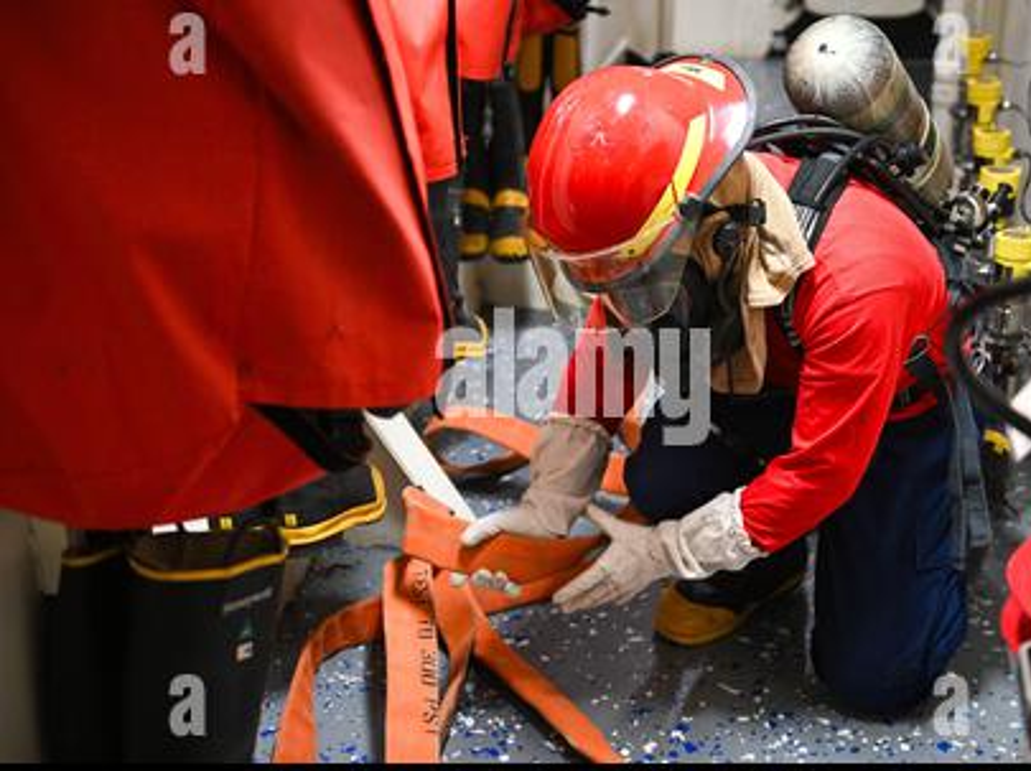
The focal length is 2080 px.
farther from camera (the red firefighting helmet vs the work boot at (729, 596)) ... the work boot
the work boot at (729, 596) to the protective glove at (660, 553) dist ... 0.29 m
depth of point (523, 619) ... 3.22 m
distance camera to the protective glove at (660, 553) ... 2.91 m
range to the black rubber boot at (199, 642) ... 2.31 m
